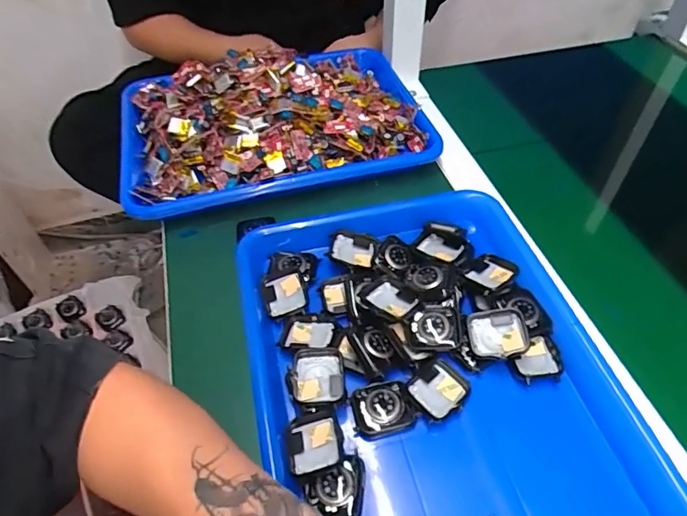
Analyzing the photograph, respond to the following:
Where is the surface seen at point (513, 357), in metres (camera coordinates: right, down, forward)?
(0.128, 0.075, 0.371)

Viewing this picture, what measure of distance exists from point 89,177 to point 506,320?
2.362 feet

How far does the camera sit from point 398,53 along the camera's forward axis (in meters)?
0.63

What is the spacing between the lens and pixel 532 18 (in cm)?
129.8

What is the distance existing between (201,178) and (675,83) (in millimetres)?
712

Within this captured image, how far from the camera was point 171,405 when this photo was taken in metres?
0.32

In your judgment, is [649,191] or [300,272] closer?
[300,272]

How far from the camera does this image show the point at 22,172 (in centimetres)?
115.7

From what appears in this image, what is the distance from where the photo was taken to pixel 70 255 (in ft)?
4.60

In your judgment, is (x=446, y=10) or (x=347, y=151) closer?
(x=347, y=151)

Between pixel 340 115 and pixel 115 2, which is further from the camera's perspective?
pixel 115 2

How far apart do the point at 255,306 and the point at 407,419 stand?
15.8cm

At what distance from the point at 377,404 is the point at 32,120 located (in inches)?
40.21

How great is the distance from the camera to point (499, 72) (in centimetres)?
71.3

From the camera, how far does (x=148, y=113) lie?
1.884 feet

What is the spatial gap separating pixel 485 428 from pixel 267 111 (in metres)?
0.37

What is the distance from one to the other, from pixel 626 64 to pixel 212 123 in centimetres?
61.5

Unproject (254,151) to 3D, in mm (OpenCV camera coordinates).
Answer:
(-91, -110, 509)

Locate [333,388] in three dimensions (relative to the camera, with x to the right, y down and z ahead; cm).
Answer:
(-0.7, 9.5, 35.8)

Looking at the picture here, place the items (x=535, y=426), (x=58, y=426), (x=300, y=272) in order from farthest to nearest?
(x=300, y=272) > (x=535, y=426) > (x=58, y=426)

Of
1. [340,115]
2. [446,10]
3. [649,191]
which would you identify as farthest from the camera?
[649,191]

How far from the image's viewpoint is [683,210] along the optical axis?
140.8 centimetres

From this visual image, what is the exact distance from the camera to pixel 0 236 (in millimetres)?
1175
